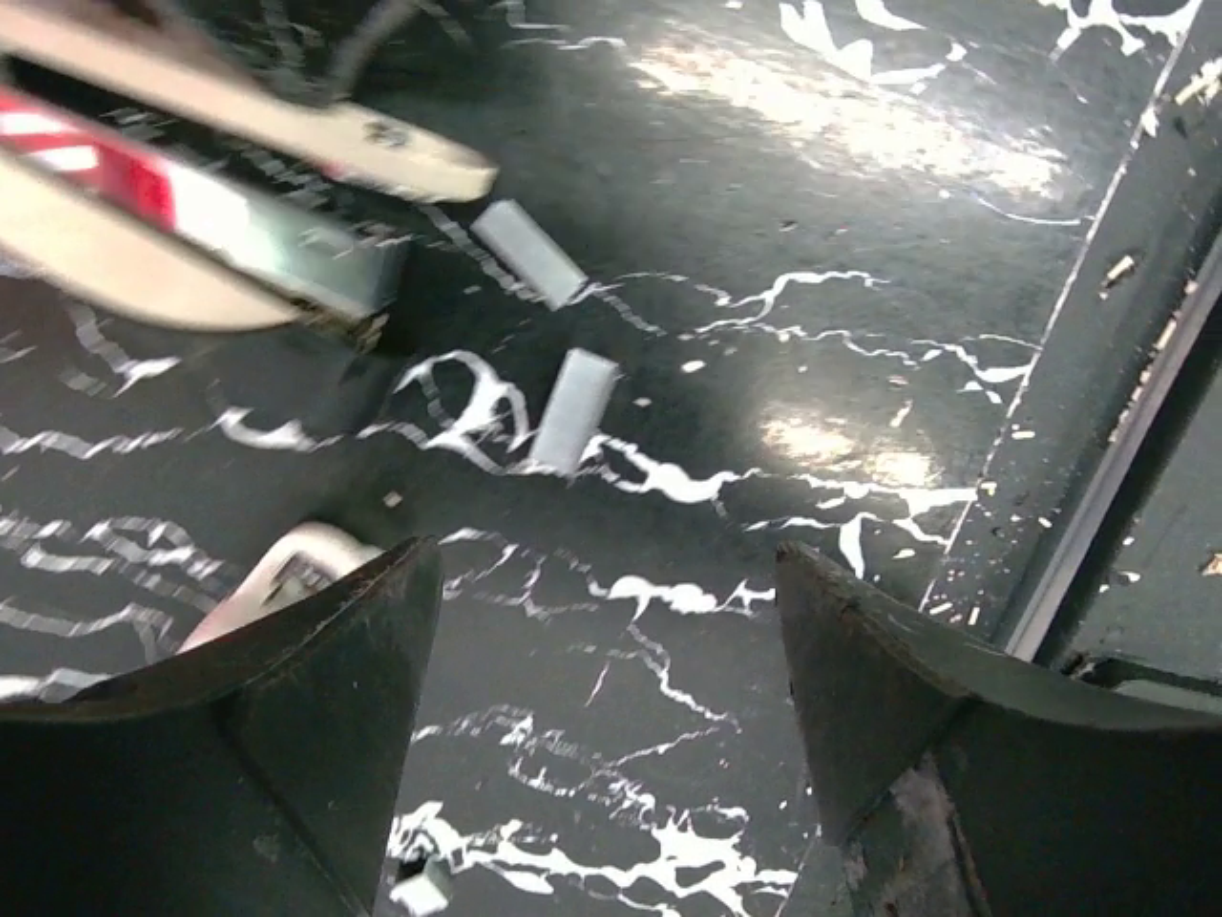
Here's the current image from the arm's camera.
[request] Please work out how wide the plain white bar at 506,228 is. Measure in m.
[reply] Roughly 0.011 m
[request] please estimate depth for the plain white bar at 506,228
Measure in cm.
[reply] Roughly 17.2 cm
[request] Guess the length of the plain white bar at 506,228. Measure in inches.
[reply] Roughly 1.1 in
